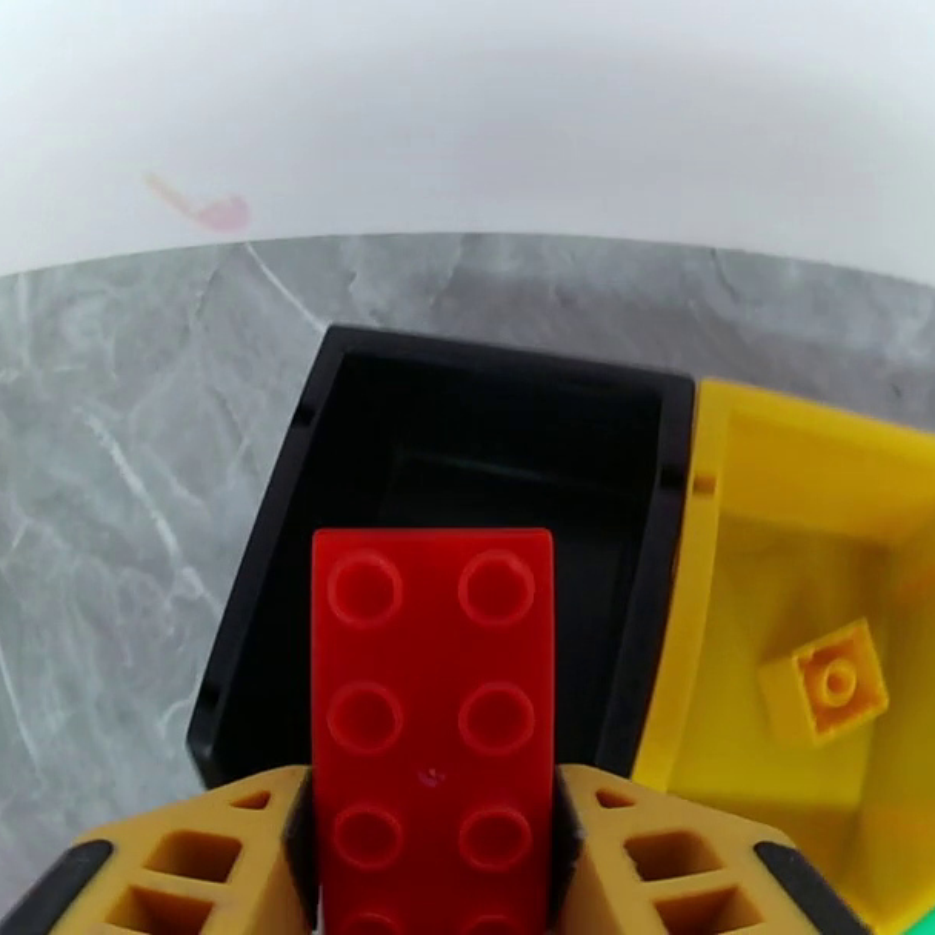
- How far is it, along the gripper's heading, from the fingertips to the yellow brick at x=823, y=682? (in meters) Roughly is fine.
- Estimated 0.06 meters.
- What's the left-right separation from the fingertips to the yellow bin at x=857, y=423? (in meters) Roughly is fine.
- It comes to 0.13 meters right.
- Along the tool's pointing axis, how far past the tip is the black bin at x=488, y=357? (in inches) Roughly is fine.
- Around 5 inches to go.
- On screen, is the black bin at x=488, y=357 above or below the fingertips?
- In the image, the black bin at x=488, y=357 is above the fingertips.
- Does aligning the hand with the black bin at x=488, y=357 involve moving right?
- Yes.
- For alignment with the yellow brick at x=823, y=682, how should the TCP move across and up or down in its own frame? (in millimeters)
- Shift 125 millimeters right and 53 millimeters down.
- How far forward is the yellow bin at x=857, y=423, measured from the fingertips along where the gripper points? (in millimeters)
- Approximately 96 millimeters.
